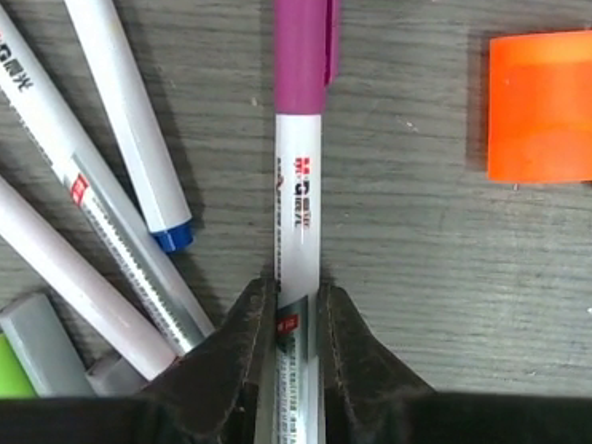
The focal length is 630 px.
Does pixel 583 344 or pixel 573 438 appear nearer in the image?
pixel 573 438

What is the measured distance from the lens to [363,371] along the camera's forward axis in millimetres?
92

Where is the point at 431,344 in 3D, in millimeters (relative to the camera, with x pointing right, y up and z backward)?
(34, -30, -155)

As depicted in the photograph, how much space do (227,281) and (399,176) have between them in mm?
48

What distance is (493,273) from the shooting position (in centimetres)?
15.1

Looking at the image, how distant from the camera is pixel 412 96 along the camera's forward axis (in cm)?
14.1

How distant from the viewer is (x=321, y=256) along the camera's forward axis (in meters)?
0.150

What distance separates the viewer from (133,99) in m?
0.133

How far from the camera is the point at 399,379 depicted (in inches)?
3.49

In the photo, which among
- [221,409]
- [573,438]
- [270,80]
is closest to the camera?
[573,438]

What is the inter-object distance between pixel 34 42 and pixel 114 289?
0.191 ft

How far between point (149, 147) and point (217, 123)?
0.055ft

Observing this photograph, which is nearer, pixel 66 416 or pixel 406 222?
pixel 66 416

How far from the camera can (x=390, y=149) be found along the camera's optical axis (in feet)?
0.472

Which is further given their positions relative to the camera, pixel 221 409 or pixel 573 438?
pixel 221 409

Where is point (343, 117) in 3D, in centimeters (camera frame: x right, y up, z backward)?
(1.1, 2.4, -14.2)

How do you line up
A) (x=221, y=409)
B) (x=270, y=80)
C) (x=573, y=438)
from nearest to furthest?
(x=573, y=438) < (x=221, y=409) < (x=270, y=80)

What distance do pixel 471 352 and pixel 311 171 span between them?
0.209ft

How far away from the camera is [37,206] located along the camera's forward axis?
0.146 m

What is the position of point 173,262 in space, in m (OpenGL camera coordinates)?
(-0.029, -0.010, -0.150)

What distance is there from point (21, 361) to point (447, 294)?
103mm

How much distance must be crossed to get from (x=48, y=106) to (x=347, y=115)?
65 mm

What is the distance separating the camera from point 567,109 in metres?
0.128
